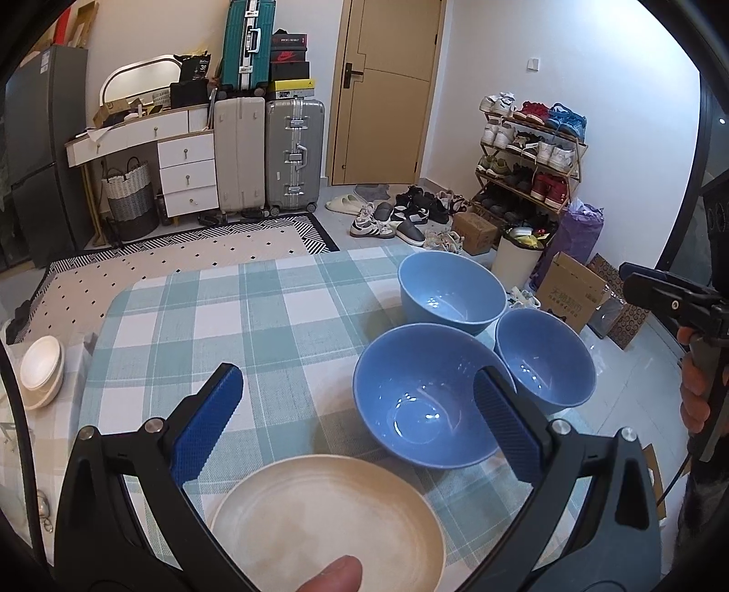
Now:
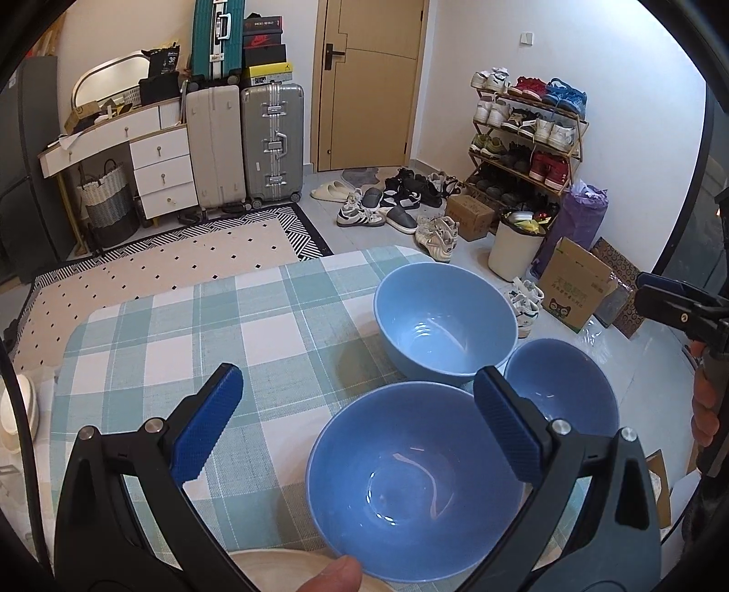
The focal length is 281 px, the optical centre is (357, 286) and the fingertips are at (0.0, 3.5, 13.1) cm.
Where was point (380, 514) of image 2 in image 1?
[404, 436]
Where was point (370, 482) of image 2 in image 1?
[395, 413]
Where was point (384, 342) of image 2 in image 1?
[403, 309]
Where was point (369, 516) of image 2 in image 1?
[395, 436]
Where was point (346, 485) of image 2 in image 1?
[376, 410]
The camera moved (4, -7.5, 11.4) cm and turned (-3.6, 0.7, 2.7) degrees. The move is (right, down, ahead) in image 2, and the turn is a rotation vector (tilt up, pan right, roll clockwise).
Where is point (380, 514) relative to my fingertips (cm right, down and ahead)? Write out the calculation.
Match in image 1: (404, 436)
Lens distortion: too large to triangulate
Depth by eye ≈ 23.1 cm
Right of the camera ≈ 2.5 cm
Down from the camera ≈ 25.1 cm
From the fingertips = (right, down, depth) - fingertips = (2.5, 25.1, 23.1) - (0.0, 3.5, 13.1) = (2.5, 21.6, 10.0) cm
Would the fingertips close on that exact spot? no
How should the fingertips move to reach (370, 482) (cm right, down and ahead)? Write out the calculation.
Match in image 1: (395, 413)
Lens distortion: too large to triangulate
Depth by eye ≈ 25.8 cm
Right of the camera ≈ 1.5 cm
Down from the camera ≈ 22.1 cm
From the fingertips = (right, down, depth) - fingertips = (1.5, 22.1, 25.8) - (0.0, 3.5, 13.1) = (1.5, 18.6, 12.7) cm
Would the fingertips close on that exact spot? no
